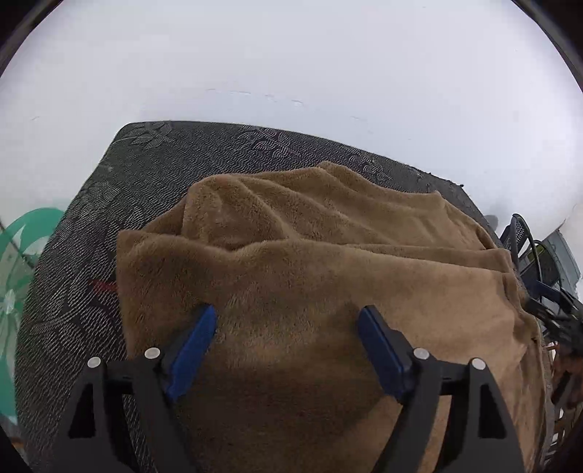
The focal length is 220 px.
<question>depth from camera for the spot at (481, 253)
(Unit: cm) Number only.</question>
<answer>23.1</answer>
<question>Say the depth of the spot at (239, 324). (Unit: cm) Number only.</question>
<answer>11.1</answer>
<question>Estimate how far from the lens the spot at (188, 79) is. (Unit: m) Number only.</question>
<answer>0.230</answer>
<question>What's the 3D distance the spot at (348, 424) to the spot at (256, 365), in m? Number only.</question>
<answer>0.061</answer>
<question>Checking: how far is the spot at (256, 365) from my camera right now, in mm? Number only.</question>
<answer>101</answer>
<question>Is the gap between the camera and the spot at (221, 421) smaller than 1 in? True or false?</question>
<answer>False.</answer>
